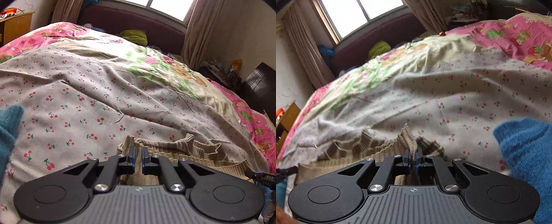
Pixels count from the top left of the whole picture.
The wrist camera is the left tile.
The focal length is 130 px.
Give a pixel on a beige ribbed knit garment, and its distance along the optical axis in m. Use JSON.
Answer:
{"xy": [198, 152], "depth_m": 0.262}

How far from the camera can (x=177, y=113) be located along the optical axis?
36.6 cm

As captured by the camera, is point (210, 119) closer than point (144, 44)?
Yes

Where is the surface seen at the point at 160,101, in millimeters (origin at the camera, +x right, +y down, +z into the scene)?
(64, -54, 373)

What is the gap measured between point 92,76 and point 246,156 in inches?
23.41

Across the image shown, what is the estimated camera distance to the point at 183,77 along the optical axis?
63.7 centimetres

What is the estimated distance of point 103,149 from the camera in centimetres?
20.1

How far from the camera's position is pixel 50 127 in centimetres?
16.8

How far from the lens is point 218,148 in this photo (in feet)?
0.942

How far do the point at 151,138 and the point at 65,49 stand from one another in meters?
0.405

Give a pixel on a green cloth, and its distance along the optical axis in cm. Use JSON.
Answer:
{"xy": [134, 36], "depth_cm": 143.3}

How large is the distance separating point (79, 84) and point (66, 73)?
49mm

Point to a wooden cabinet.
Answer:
(15,26)

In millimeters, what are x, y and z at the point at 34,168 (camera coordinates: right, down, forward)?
(-138, 64, 118)

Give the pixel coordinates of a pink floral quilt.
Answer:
(255, 124)

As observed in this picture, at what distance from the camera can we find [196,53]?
1523 millimetres

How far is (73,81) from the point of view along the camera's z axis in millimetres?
253

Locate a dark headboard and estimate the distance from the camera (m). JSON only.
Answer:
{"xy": [129, 18], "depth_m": 1.445}

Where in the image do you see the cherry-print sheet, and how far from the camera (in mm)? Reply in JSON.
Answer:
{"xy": [103, 86], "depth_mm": 308}

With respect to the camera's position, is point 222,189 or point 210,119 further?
point 210,119

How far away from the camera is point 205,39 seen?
4.615 ft

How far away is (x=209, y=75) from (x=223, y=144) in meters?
1.318

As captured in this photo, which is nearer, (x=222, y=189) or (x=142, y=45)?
(x=222, y=189)
